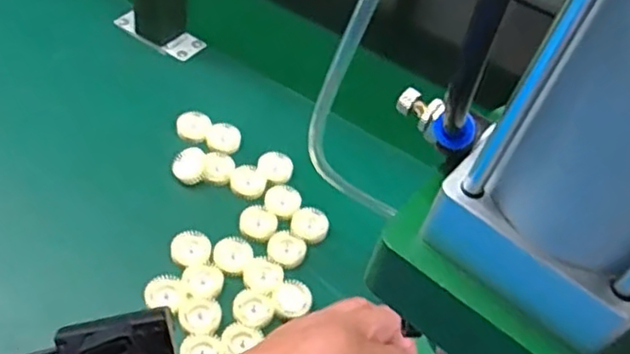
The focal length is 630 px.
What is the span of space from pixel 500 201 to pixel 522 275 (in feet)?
0.09

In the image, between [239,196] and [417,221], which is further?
[239,196]

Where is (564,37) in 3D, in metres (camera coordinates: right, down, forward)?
(0.066, -0.037, 0.166)

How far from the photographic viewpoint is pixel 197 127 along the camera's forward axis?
601 mm

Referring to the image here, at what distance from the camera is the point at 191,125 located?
601 millimetres

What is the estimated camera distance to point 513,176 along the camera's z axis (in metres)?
0.20

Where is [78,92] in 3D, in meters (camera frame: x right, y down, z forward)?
(-0.238, -0.085, 0.626)

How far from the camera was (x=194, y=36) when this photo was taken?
0.70 metres

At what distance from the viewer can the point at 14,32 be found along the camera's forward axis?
680 mm

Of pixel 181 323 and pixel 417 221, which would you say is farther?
pixel 181 323

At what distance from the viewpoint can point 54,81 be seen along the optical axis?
635mm

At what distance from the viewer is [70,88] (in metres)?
0.63

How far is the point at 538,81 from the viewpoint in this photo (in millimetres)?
179

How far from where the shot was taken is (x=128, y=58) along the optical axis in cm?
66.7

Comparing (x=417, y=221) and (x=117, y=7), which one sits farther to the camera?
(x=117, y=7)

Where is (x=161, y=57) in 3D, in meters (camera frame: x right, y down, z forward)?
(-0.166, -0.130, 0.675)

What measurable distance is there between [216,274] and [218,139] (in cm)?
15.0

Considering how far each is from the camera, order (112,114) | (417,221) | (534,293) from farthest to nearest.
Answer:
(112,114) > (417,221) > (534,293)

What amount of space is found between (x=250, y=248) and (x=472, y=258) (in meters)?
0.31

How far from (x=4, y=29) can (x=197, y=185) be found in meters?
0.31

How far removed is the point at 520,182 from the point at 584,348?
0.202ft

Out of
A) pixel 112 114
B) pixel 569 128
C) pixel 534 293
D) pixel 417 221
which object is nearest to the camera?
pixel 569 128

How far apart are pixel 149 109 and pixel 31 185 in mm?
133
